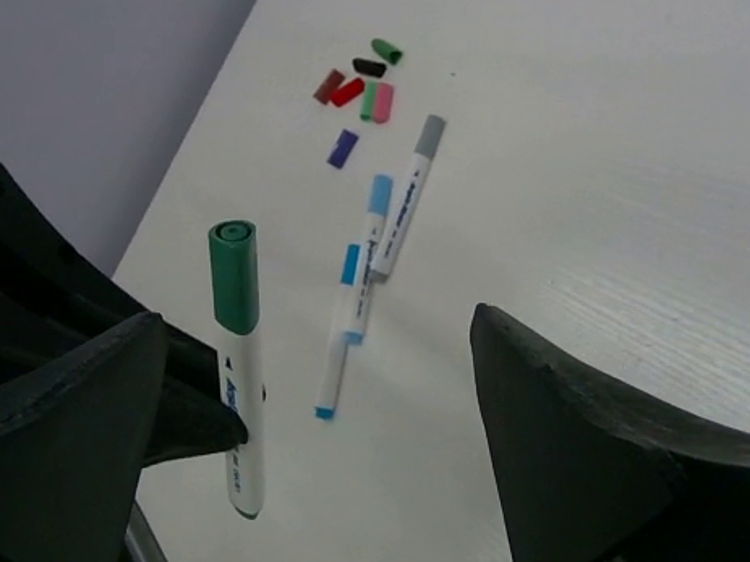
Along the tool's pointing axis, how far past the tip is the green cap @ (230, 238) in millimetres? 22
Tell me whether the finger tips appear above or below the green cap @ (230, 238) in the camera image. below
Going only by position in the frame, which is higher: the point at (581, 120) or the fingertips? the point at (581, 120)
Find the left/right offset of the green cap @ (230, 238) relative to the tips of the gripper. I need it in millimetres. left by 22
